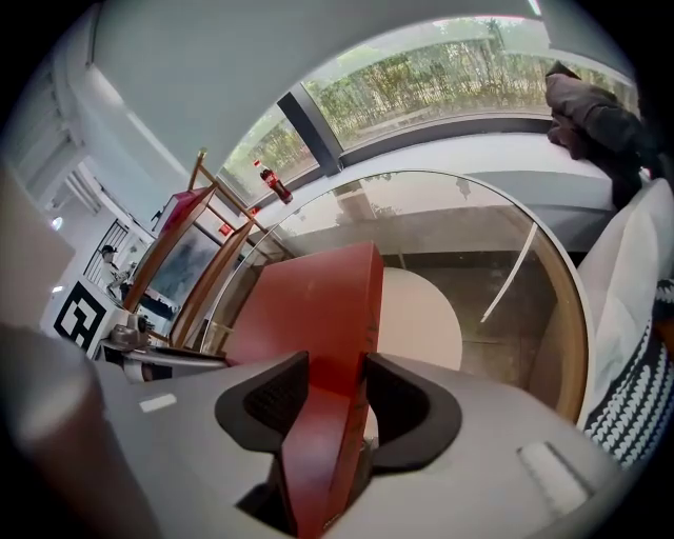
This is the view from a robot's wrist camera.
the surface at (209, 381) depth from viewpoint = 5 cm
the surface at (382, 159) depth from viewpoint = 49 cm
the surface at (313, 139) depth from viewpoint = 50 cm
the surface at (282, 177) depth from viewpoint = 85 cm
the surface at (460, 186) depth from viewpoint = 18 cm
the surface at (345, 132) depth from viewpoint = 55 cm
